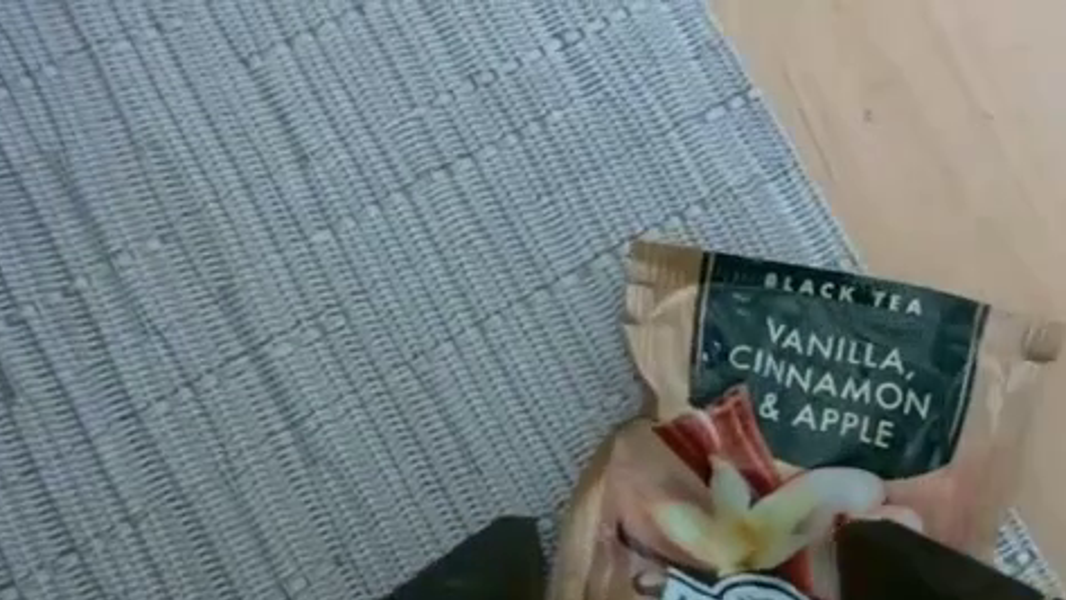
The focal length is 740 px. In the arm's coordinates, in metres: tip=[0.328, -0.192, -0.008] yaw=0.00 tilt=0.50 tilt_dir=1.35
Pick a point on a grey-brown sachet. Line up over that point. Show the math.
Grey-brown sachet: at (805, 531)
Going straight down, the gripper lands at: (689, 535)
Gap right in the picture ≈ 0.012 m
Gap up in the picture ≈ 0.001 m
Picture right, in the arm's axes = (cos(yaw), sin(yaw)) = (cos(0.00), sin(0.00)) = (1.000, 0.000)
Picture up, in the arm's axes = (-sin(yaw), cos(yaw)) = (0.000, 1.000)
Move = gap right × picture right + gap up × picture up = 0.012 × (1.000, 0.000) + 0.001 × (0.000, 1.000) = (0.012, 0.001) m
Goal = tip + move = (0.328, -0.192) + (0.012, 0.001) = (0.340, -0.191) m
Distance to move = √(0.012² + 0.001²) = 0.012 m
Lined up before the move (within 0.02 m)? 0.012 < 0.02, so yes
